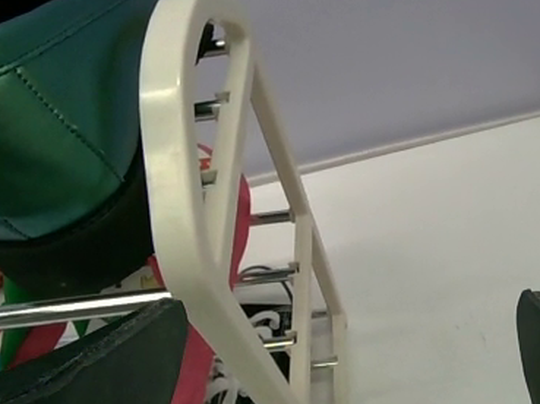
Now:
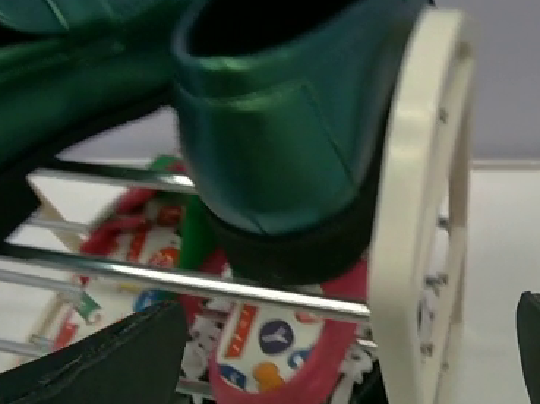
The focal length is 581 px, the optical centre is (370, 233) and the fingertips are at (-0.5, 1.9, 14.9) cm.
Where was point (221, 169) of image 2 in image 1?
out of view
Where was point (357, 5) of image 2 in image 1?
out of view
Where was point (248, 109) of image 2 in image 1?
out of view
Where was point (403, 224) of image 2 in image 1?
[175, 197]
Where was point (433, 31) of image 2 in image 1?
[171, 8]
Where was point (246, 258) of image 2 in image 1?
[22, 272]
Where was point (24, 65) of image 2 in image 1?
out of view
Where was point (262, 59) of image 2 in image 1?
out of view
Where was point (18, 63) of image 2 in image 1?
out of view
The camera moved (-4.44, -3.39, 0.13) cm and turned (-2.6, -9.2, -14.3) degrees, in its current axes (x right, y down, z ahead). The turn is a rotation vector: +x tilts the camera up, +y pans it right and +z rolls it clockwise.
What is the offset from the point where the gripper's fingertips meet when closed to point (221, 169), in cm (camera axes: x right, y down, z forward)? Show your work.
Match in image 1: out of view, so can't triangulate
Depth ~ 20.4 cm
Right of the camera = (x - centre x) * depth / focal length = (221 - 370) * 20.4 / 581 = -5.2 cm
Down from the camera = (y - centre y) * depth / focal length = (169 - 233) * 20.4 / 581 = -2.2 cm
From the fingertips = (right, down, depth) - fingertips = (-5.2, -2.2, 20.4) - (-0.5, 1.9, 14.9) = (-4.7, -4.1, 5.5) cm
Would the fingertips close on that exact spot? no
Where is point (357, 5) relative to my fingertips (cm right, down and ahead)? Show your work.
Match in image 1: out of view, so can't triangulate
Depth ~ 22.9 cm
Right of the camera = (x - centre x) * depth / focal length = (357 - 370) * 22.9 / 581 = -0.5 cm
Down from the camera = (y - centre y) * depth / focal length = (5 - 233) * 22.9 / 581 = -9.0 cm
From the fingertips = (right, down, depth) - fingertips = (-0.5, -9.0, 22.9) - (-0.5, 1.9, 14.9) = (0.0, -10.9, 8.0) cm
Would the fingertips close on that exact spot? no
